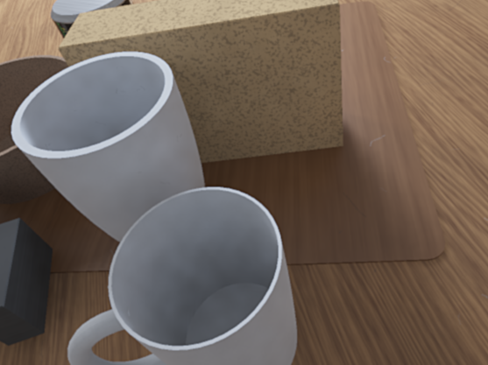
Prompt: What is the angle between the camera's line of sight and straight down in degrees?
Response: 41

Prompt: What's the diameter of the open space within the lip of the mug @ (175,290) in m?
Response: 0.074

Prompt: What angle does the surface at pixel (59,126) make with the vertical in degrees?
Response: 2

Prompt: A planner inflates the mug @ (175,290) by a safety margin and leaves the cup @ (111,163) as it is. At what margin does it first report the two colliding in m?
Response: 0.023

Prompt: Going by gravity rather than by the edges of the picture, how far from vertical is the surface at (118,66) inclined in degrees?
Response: 0

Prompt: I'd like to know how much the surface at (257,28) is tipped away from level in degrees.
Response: 90

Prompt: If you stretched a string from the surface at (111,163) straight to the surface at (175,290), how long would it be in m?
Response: 0.087

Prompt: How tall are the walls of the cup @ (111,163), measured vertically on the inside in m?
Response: 0.124

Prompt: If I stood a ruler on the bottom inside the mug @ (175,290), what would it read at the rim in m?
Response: 0.097

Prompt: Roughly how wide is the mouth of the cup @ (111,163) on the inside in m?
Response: 0.081

